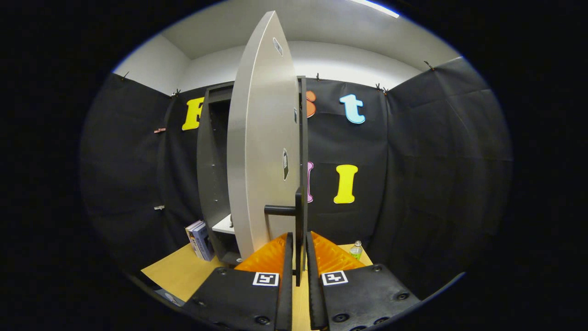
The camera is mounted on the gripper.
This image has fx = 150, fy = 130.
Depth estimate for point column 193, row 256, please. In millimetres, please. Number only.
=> 593
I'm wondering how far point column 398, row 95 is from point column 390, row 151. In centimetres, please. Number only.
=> 53.7
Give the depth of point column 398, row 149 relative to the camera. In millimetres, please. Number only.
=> 923
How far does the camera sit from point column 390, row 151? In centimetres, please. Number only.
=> 100.5
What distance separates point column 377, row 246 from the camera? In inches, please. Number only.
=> 39.8
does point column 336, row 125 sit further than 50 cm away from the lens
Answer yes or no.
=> yes
